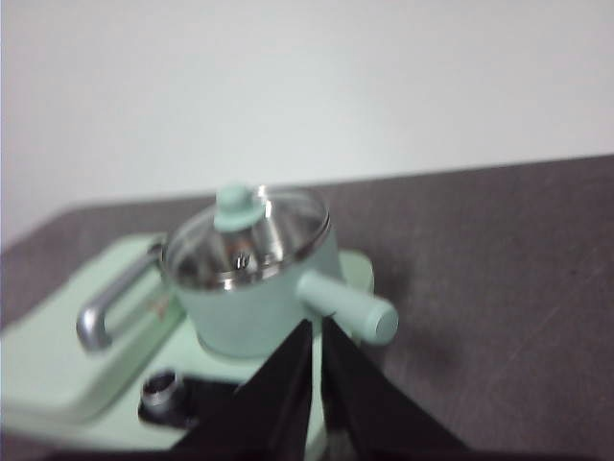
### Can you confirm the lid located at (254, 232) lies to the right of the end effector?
no

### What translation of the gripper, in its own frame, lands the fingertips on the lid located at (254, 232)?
left by 5.2 centimetres, then down by 6.4 centimetres, then forward by 23.8 centimetres

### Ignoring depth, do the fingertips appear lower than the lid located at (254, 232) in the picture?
yes

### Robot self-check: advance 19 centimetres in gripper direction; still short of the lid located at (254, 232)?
yes

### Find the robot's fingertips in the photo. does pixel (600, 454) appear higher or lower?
lower

